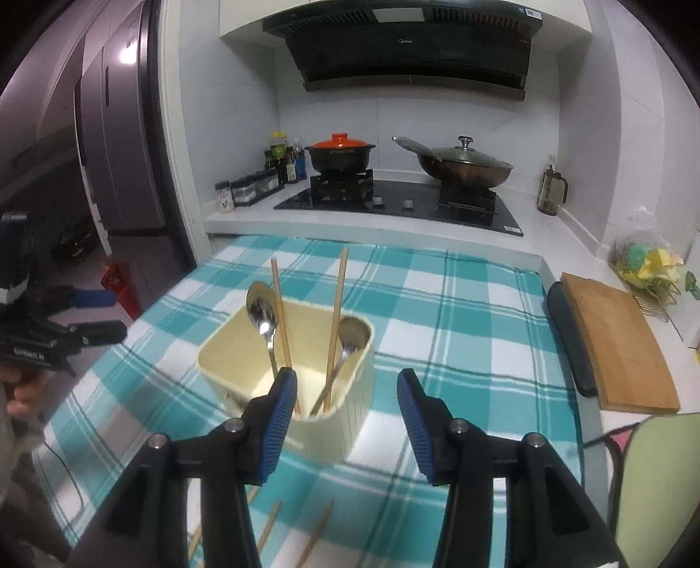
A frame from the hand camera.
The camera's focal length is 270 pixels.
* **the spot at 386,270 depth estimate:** 57.5 centimeters
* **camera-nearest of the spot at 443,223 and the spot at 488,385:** the spot at 488,385
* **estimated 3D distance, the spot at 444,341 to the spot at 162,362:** 48.2 centimeters
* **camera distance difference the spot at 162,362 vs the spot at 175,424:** 9.0 centimeters
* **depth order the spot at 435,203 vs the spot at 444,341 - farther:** the spot at 435,203
